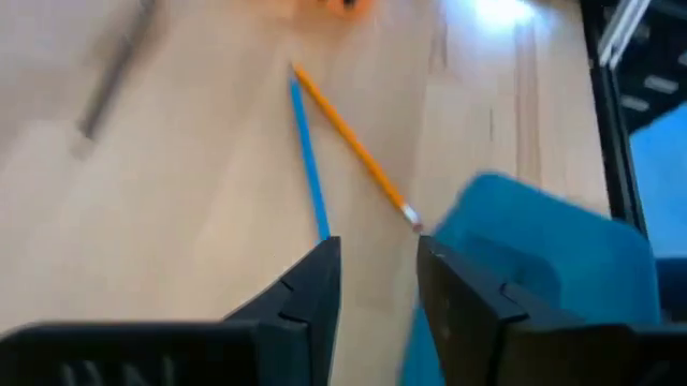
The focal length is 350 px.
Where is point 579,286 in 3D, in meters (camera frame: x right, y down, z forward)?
(0.163, 0.063, 0.242)

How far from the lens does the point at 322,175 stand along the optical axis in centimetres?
25.9

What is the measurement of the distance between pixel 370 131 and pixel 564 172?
0.179 m

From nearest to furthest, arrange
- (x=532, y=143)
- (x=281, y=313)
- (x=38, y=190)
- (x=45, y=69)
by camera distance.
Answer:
(x=281, y=313) → (x=38, y=190) → (x=45, y=69) → (x=532, y=143)

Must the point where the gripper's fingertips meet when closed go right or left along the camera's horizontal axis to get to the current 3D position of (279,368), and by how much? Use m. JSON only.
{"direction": "left", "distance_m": 0.019}

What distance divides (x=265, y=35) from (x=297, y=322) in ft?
0.995

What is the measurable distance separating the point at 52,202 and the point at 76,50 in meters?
0.127

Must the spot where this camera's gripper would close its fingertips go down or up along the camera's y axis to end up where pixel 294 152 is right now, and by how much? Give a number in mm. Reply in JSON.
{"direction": "up", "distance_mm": 52}

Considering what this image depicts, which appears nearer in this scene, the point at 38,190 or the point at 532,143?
the point at 38,190

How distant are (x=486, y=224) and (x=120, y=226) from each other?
24.5cm

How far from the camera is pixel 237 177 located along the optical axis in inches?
9.63

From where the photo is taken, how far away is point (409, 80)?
319 millimetres

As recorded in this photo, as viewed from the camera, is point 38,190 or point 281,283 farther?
point 38,190

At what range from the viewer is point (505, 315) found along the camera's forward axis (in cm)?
6.0

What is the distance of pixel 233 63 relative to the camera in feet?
0.940

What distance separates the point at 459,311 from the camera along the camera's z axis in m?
0.071

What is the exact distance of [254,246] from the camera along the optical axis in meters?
0.228

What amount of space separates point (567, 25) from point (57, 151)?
1.713 ft

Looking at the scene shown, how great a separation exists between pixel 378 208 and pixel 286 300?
193 mm

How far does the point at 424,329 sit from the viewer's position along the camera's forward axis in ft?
0.745

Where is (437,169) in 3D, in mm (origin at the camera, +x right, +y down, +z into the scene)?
(74, -22, 282)

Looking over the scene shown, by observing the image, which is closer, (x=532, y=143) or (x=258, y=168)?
(x=258, y=168)

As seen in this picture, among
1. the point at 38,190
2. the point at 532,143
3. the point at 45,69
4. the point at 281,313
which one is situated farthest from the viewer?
the point at 532,143

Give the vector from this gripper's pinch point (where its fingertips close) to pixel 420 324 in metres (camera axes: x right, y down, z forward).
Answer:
(0.038, 0.065, 0.119)

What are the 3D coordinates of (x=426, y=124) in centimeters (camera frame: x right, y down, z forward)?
(6.9, -6.2, 30.1)

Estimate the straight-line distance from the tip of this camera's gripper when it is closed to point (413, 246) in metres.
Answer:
0.146

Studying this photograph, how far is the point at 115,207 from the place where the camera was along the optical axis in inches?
8.67
